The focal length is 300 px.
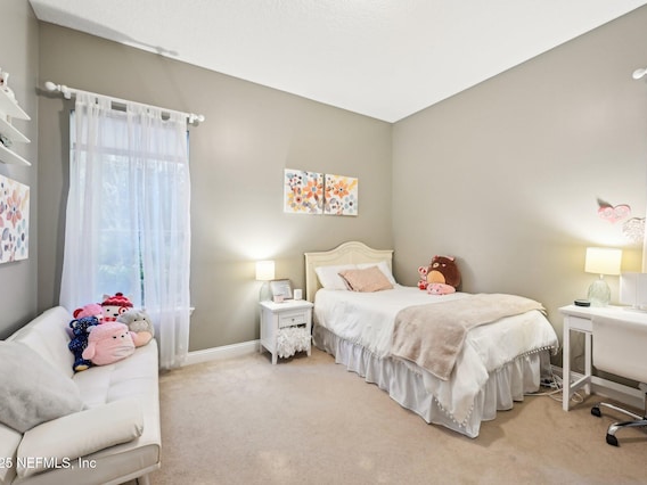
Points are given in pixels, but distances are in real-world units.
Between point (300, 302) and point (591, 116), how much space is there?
3086 mm

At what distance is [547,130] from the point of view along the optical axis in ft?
8.85

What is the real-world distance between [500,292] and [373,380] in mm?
1621

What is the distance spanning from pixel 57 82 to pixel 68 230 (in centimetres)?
120

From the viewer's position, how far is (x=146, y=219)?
8.83 feet

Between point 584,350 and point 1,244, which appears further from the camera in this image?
point 584,350

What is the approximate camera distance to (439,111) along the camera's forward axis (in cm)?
369

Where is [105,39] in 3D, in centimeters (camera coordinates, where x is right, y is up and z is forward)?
(-186, 174, 267)

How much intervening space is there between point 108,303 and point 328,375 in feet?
6.24

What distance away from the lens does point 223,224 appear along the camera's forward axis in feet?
10.4

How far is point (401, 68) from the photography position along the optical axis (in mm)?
2982

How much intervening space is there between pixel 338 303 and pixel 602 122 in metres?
2.72

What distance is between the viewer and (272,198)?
346cm

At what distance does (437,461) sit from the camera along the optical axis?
1.66 meters

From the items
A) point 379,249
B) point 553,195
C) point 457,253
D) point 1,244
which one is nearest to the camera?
point 1,244

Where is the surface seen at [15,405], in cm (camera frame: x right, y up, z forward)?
(-111, -59, 114)

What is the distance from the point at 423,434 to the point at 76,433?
70.6 inches

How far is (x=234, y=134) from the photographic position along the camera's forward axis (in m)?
3.21

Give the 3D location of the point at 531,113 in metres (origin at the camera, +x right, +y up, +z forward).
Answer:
(1.99, 1.24, 2.81)

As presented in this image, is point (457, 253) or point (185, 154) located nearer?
point (185, 154)

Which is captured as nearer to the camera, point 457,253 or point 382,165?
point 457,253

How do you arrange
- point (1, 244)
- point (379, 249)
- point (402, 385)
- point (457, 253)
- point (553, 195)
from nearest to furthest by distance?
1. point (1, 244)
2. point (402, 385)
3. point (553, 195)
4. point (457, 253)
5. point (379, 249)

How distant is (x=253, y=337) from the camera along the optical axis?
335cm
